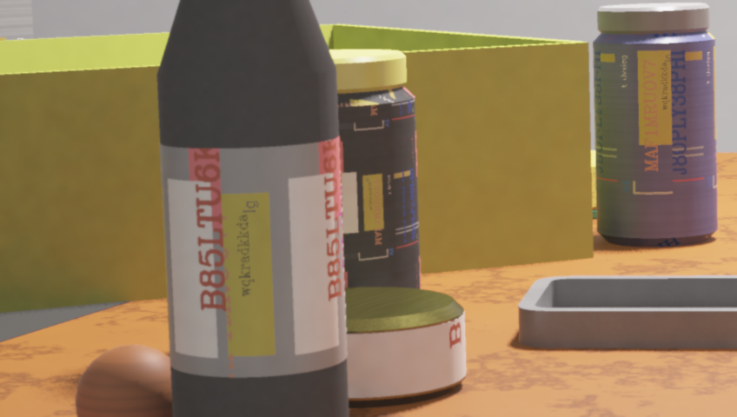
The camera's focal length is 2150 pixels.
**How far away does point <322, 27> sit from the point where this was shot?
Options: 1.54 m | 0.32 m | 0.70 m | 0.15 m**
1.54 m

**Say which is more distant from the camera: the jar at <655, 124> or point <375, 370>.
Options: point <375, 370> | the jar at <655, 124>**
the jar at <655, 124>

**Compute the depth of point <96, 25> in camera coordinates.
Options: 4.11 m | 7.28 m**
4.11 m

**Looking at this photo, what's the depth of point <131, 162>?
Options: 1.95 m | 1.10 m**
1.10 m

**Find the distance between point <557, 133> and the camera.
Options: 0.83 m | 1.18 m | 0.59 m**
1.18 m

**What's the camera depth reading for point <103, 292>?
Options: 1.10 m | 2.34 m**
1.10 m

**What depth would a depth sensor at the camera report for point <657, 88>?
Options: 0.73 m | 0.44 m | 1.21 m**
1.21 m

